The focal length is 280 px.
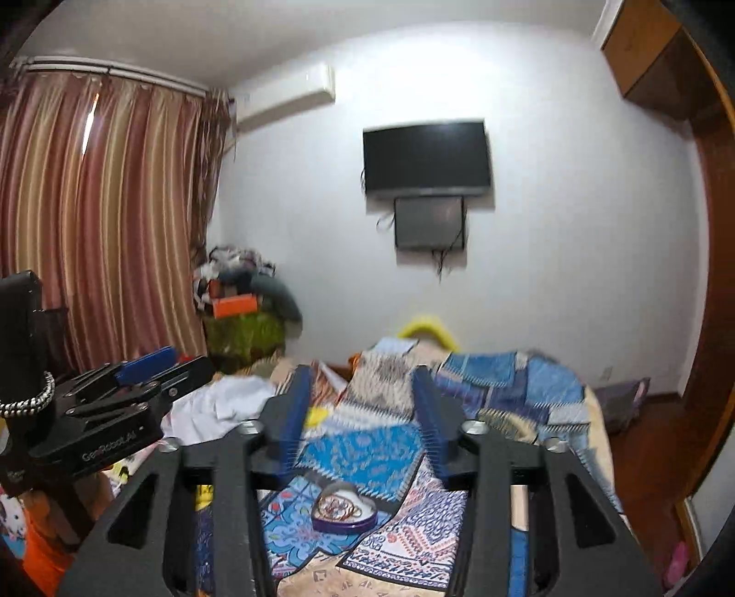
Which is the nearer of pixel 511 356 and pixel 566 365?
pixel 511 356

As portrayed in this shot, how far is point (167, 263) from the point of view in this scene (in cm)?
163.7

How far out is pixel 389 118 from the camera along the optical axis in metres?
1.495

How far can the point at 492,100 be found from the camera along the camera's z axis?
1.226 m

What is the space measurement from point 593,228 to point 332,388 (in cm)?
165.5

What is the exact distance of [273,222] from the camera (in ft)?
6.443

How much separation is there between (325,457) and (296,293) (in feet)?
5.230

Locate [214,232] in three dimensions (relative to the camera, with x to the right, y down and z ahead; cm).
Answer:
(-121.5, -60.5, 214.5)

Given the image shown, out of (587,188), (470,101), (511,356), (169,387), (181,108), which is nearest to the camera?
(169,387)

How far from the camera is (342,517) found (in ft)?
1.113

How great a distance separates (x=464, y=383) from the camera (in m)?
0.837

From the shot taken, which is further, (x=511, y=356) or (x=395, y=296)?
(x=395, y=296)

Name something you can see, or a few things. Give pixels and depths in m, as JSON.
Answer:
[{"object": "tin", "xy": [343, 508], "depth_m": 0.361}]

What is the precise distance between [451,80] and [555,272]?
131.7 centimetres

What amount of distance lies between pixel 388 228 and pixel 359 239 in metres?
0.199

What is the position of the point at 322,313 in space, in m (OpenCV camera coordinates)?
(-0.241, 0.069, 1.944)

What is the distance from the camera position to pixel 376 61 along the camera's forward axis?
141.4 centimetres

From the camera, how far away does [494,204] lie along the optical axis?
1.380m
